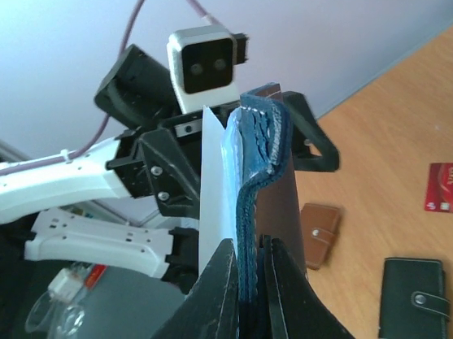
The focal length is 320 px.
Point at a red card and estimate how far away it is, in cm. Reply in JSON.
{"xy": [446, 194], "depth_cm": 46.2}
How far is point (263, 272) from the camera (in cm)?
7.5
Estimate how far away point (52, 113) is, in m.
0.660
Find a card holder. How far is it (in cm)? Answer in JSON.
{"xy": [415, 306], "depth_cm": 38.0}
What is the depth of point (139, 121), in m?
0.310
